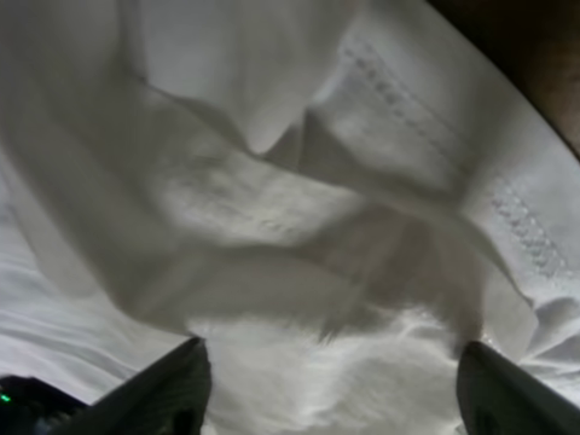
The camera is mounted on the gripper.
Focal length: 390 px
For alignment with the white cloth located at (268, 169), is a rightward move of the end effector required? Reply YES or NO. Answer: NO
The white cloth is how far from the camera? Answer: The depth is 99 mm.
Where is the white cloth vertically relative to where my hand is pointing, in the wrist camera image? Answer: Nudge it 41 mm up.
